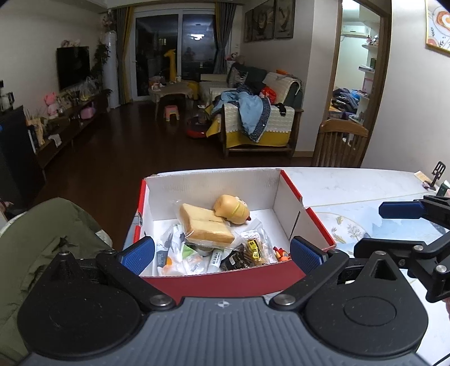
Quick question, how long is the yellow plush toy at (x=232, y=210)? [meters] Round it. 0.08 m.
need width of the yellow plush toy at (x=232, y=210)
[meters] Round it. 0.05 m.
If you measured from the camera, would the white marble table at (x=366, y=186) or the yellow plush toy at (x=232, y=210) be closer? The yellow plush toy.
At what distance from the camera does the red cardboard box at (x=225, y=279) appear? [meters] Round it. 0.24 m.
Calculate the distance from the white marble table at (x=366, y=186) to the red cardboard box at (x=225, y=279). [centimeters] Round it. 61 cm.
